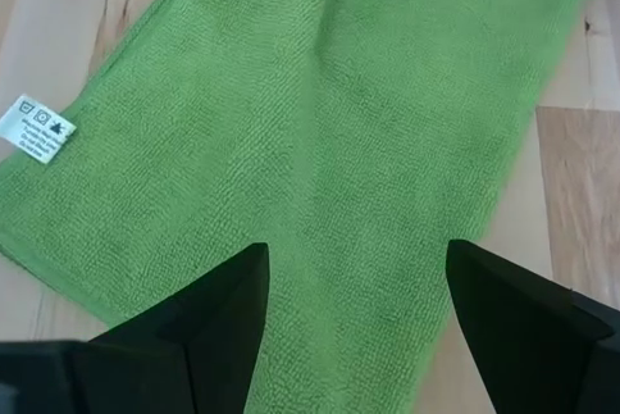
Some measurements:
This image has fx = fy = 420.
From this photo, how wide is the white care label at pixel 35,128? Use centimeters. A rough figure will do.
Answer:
2 centimeters.
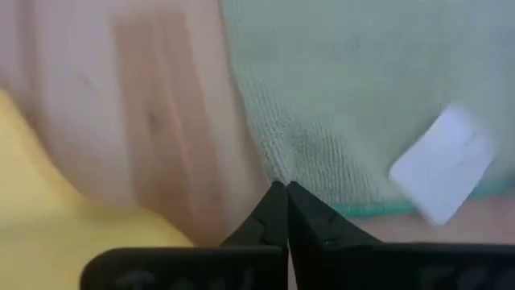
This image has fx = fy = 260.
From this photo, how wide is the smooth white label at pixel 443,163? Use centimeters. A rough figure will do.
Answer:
4 centimeters.
